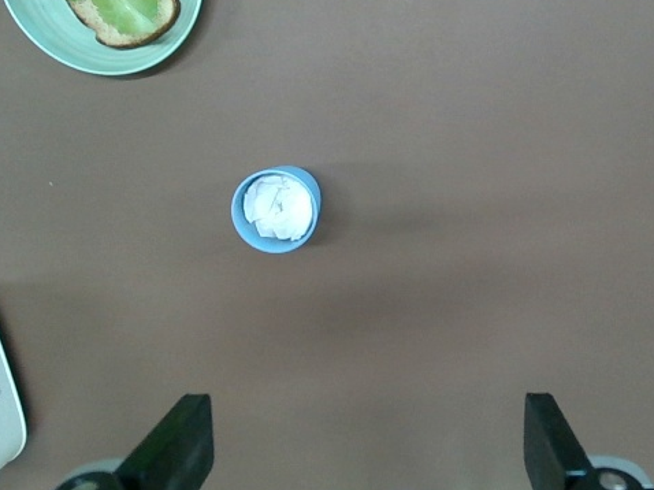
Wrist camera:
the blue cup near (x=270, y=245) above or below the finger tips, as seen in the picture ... above
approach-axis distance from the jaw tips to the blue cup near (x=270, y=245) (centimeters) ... 34
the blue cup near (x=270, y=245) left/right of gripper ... left
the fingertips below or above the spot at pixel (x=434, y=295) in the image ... below
